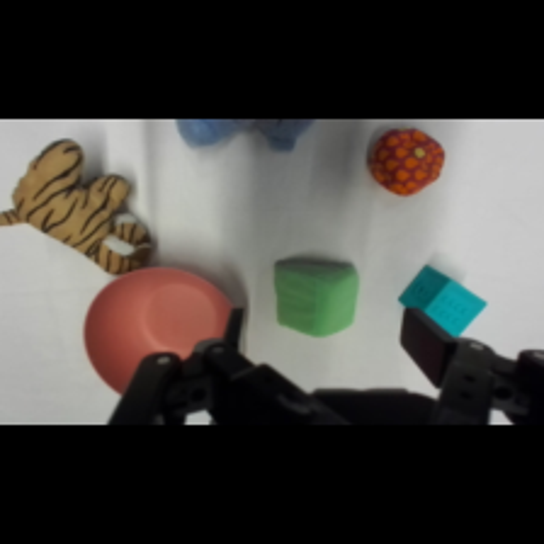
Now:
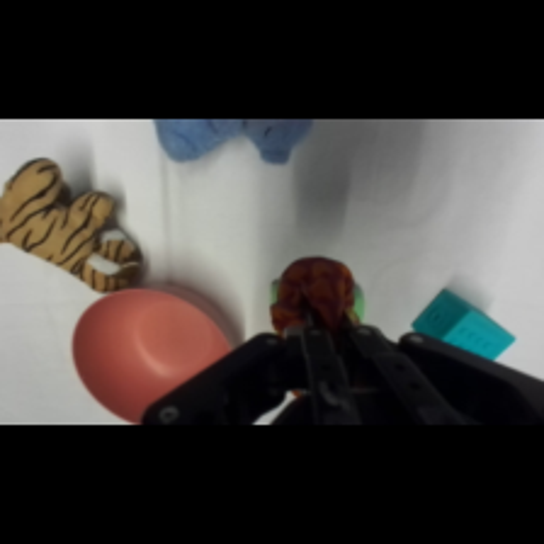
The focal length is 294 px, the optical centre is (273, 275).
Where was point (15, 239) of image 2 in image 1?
[35, 218]
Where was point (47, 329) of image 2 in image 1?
[50, 315]
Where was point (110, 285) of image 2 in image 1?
[124, 266]
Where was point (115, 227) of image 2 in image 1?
[126, 211]
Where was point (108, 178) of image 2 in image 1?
[120, 164]
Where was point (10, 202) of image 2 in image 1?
[34, 181]
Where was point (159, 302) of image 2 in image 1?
[167, 284]
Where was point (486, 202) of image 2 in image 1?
[460, 189]
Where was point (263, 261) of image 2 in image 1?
[268, 242]
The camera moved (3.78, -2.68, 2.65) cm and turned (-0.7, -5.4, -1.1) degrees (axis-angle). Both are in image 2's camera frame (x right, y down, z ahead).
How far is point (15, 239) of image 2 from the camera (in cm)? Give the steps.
In image 1: (35, 218)
Lens distortion: small
Corrected for the turn = (35, 218) rotated by (0.7, 5.4, 1.1) degrees = (78, 214)
Parallax in x = 78 - 15 = 63 px
Pixels from centre = 78 - 273 = -195 px
Depth = (focal length * move right - pixels from centre * move ahead) / parallax = (294 * 3.78 - (-195) * 2.65) / 63 = (1111.32 - (-516.75)) / 63 = 1628.07 / 63 = 25.8 cm
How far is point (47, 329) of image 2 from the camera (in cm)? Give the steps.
In image 1: (50, 315)
Lens distortion: small
Corrected for the turn = (50, 315) rotated by (0.7, 5.4, 1.1) degrees = (90, 305)
Parallax in x = 90 - 47 = 43 px
Pixels from centre = 90 - 273 = -183 px
Depth = (focal length * move right - pixels from centre * move ahead) / parallax = (294 * 3.78 - (-183) * 2.65) / 43 = (1111.32 - (-484.95)) / 43 = 1596.27 / 43 = 37.1 cm
